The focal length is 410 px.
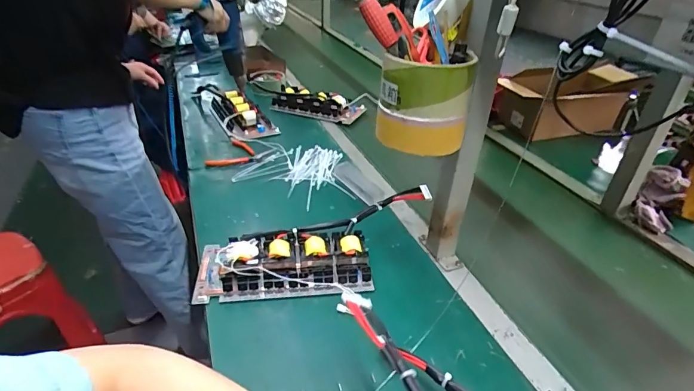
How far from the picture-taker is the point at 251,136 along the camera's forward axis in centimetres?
110.5

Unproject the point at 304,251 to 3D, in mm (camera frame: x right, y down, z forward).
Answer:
(-71, 95, 681)

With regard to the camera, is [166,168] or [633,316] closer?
[633,316]

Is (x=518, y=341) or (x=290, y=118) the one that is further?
(x=290, y=118)

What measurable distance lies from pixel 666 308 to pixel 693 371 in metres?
0.11

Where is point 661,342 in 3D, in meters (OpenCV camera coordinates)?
(0.479, 0.223, 0.619)

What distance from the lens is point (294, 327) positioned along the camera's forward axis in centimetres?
61.6

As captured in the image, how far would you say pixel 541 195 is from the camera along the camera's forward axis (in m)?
0.95

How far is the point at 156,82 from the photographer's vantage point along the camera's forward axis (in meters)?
1.16

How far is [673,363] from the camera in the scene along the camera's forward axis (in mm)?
593

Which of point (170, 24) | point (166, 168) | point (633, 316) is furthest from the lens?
point (166, 168)

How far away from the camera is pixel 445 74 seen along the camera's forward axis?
0.50 metres

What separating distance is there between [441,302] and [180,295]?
822 mm

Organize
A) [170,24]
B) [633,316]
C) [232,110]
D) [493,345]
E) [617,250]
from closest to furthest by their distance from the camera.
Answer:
[493,345] → [633,316] → [617,250] → [232,110] → [170,24]

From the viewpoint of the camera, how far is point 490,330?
609 mm

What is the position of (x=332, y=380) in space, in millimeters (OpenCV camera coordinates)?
(-19, 244, 537)

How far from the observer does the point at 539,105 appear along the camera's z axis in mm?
1198

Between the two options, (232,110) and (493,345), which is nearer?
(493,345)

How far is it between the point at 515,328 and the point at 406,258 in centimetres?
20.1

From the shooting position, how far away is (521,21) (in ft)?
1.72

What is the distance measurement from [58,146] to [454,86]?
2.795 feet

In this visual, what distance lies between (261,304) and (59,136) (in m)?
0.61

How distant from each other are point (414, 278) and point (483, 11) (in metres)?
0.41
